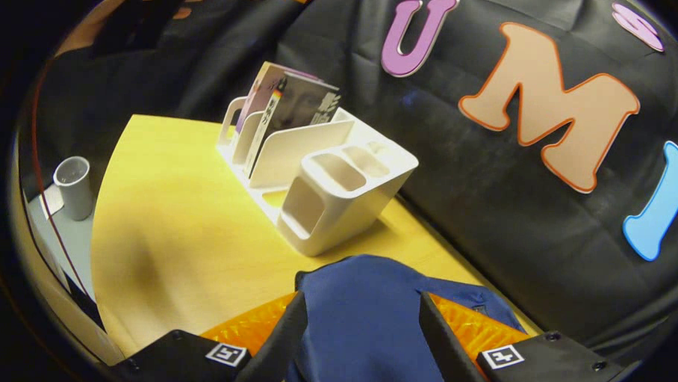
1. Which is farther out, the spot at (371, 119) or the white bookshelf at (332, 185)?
the spot at (371, 119)
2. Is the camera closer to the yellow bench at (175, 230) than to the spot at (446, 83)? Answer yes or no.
yes
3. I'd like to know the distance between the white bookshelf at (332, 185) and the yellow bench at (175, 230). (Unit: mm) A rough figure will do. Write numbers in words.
two hundred forty-four millimetres
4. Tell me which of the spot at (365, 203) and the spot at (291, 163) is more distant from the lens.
the spot at (291, 163)
